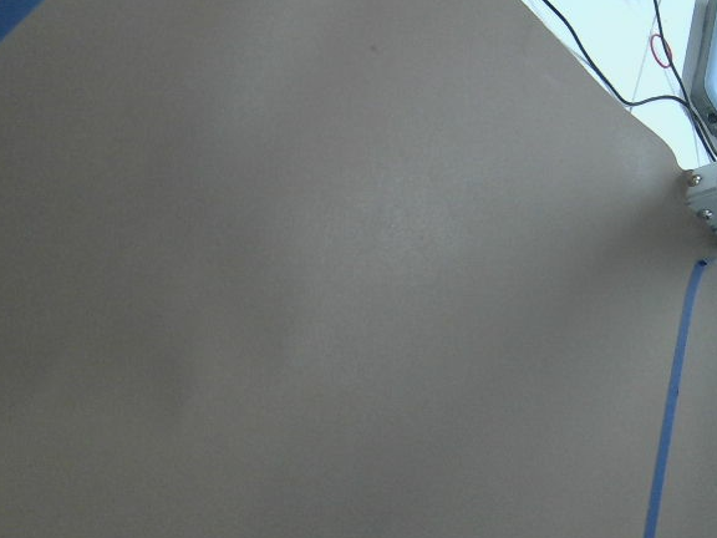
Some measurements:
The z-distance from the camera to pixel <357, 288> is 262 mm.
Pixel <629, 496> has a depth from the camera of 327 mm.
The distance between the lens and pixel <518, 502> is 284 mm.
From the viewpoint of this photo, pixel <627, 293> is 366 mm away.
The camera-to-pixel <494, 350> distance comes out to 297 mm.
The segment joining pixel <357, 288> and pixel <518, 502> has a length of 134 mm.
